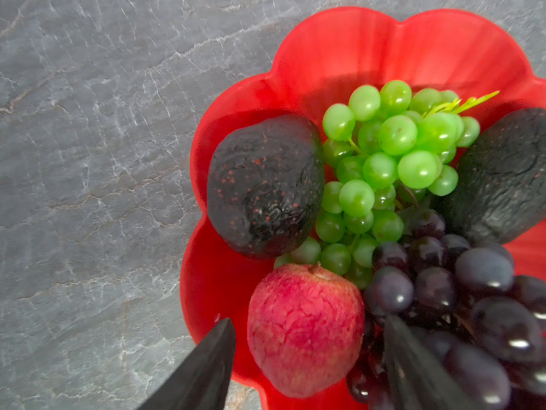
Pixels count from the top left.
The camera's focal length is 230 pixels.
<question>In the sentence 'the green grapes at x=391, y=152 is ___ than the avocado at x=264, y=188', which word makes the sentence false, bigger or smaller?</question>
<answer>bigger</answer>
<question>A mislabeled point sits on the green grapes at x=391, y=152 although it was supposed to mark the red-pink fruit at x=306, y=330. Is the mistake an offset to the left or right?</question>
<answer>right</answer>
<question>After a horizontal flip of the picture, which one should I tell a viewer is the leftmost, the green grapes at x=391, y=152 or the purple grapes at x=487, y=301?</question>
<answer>the purple grapes</answer>
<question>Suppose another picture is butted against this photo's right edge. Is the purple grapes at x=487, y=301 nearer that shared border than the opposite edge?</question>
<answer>yes</answer>
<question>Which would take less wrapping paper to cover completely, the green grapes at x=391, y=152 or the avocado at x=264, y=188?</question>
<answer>the green grapes</answer>
